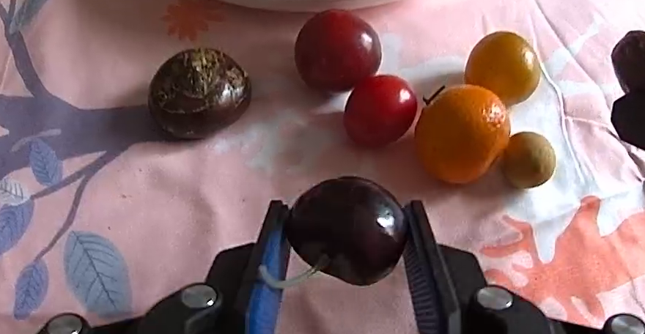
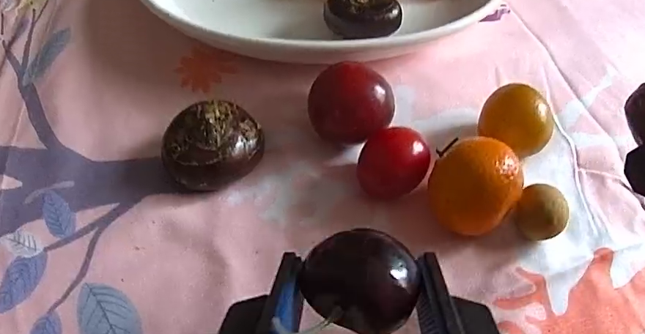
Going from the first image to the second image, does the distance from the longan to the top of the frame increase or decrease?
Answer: Increase.
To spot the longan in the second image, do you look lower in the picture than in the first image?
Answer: Yes.
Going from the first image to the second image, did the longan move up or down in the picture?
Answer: Down.
